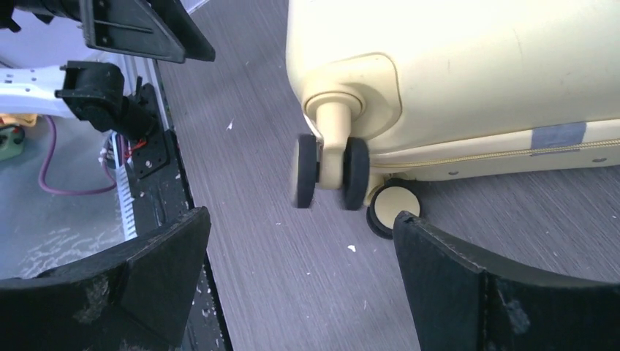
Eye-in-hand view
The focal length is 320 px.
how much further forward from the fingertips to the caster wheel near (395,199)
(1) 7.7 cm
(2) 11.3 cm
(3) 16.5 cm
(2)
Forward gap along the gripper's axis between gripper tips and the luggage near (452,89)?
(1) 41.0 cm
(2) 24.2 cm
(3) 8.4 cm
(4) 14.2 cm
(3)
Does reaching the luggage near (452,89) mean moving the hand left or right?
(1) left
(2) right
(2)
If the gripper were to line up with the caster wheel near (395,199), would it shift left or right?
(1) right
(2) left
(1)
